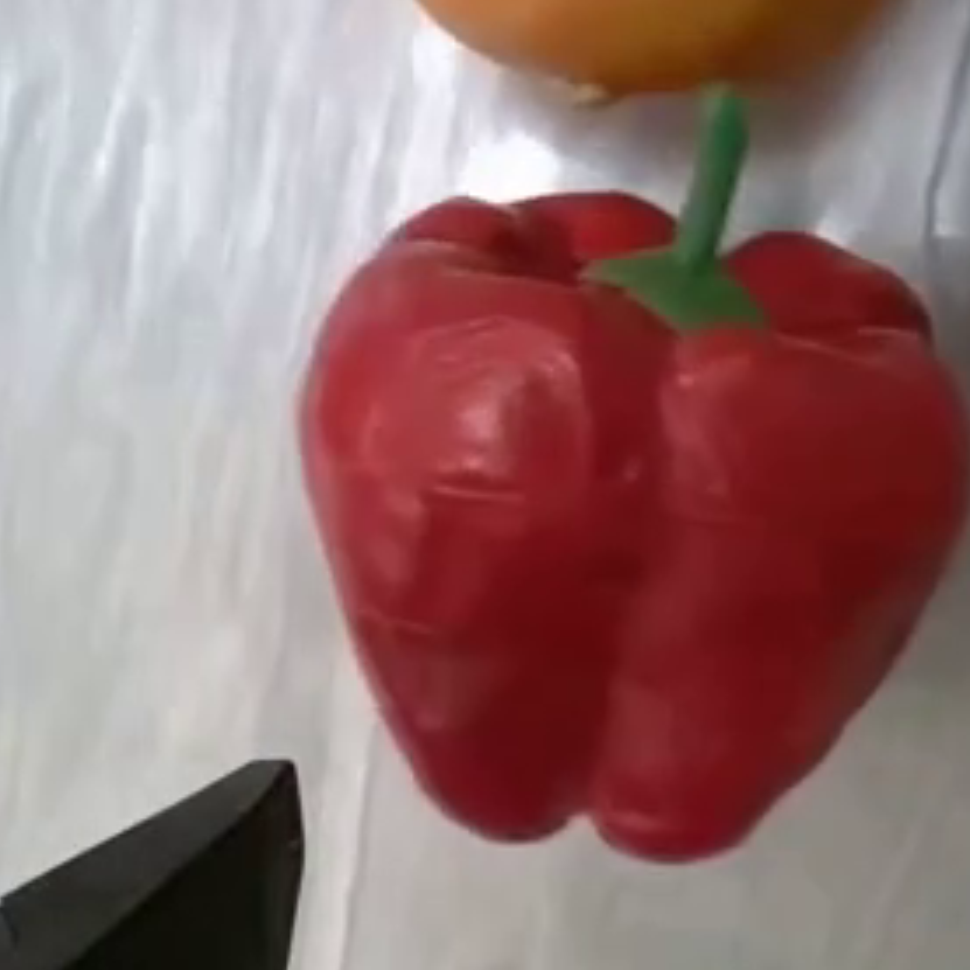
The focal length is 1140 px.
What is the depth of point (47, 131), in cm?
16.5
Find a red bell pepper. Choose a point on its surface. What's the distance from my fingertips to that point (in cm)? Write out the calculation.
Where the fingertips would meet: pixel (641, 819), depth ≈ 11.0 cm
Red bell pepper: pixel (639, 428), depth ≈ 9.2 cm
Forward = object depth - fingertip depth = 9.2 - 11.0 = -1.8 cm
Right of the fingertips ≈ -0.2 cm
Down from the fingertips ≈ -3.5 cm
Straight-line distance = sqrt(forward^2 + right^2 + down^2) = sqrt((-1.8)^2 + (-0.2)^2 + (-3.5)^2) = 3.9 cm
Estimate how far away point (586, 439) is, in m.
0.091
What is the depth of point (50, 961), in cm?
6.6
